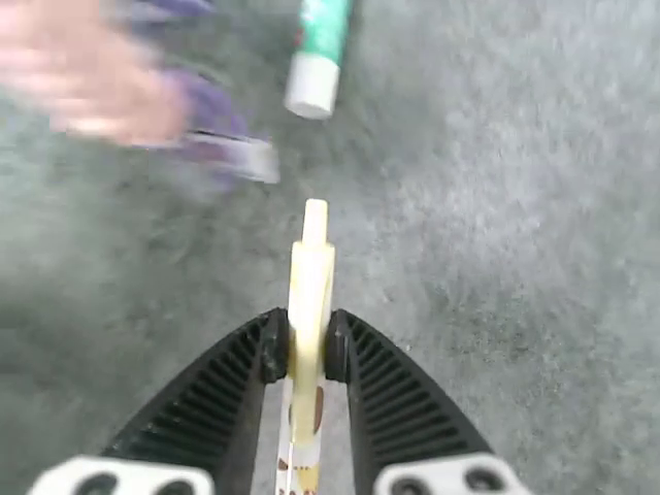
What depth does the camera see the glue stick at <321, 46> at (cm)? 20 cm
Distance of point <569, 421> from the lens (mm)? 212 mm
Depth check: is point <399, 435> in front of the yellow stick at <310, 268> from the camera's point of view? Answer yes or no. yes
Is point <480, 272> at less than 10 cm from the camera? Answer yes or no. no
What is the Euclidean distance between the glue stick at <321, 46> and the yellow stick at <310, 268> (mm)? 119 mm
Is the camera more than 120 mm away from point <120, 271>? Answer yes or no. yes
